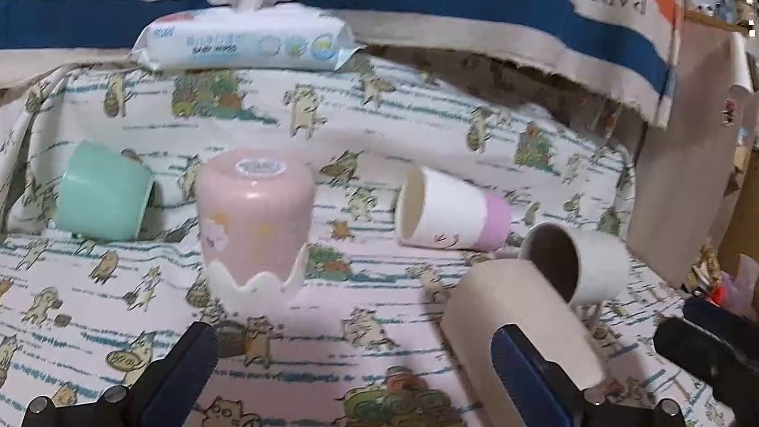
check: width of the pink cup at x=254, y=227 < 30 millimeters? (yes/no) No
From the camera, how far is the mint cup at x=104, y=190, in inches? It's about 8.9 inches away.
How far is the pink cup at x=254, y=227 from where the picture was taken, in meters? I'd say 0.187 meters.
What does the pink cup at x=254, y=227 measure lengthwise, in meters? Around 0.121 meters long.
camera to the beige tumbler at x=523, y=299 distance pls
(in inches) 6.6 inches.
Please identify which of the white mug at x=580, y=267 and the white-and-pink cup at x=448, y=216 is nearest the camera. The white mug, by the look of it.
